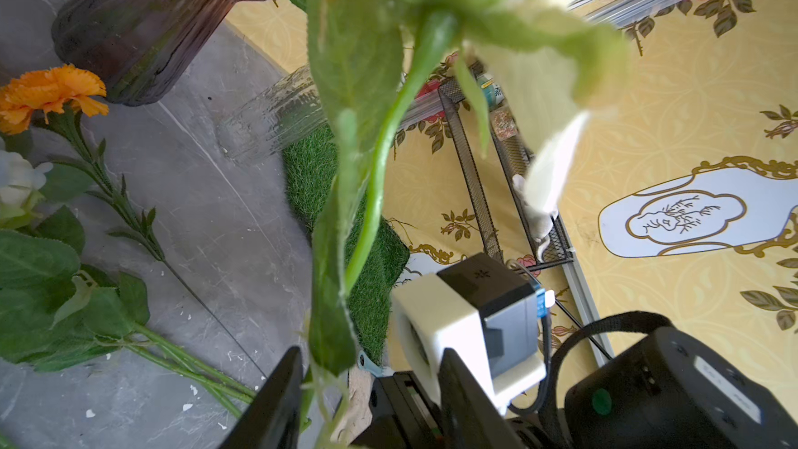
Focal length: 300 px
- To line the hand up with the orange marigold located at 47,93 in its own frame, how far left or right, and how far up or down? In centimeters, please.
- left by 25.0 centimeters / up by 4.6 centimeters
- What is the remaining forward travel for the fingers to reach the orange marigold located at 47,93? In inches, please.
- 7.2 inches
